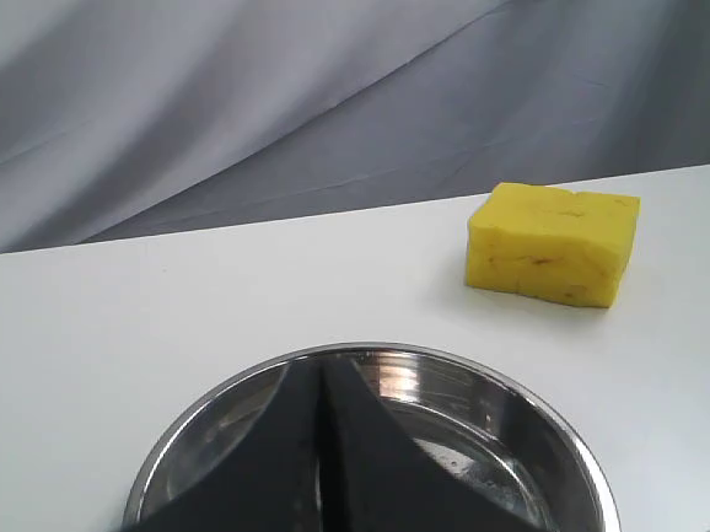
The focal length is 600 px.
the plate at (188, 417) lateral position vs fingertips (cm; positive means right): -7.6
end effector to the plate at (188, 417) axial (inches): 8.0
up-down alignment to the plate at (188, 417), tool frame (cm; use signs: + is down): 13.7
